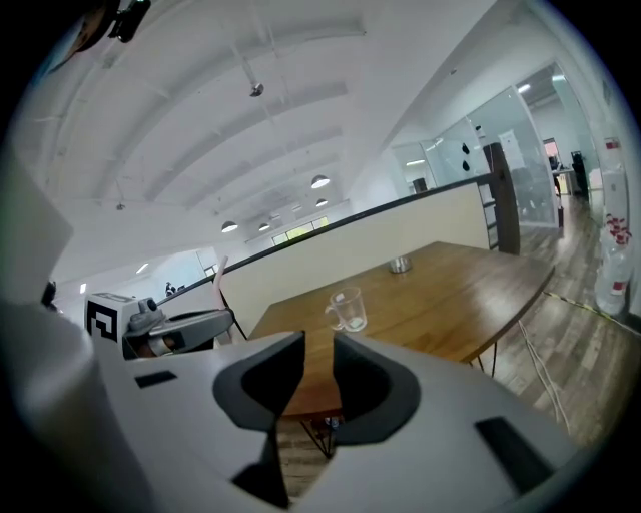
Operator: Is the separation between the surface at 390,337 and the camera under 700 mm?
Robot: yes
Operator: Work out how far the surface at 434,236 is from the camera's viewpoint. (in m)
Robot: It's about 0.73 m away.
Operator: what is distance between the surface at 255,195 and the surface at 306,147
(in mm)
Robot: Looks like 2367 mm.
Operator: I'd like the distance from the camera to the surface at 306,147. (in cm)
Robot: It's 366 cm away.
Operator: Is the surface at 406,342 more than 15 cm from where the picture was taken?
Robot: yes
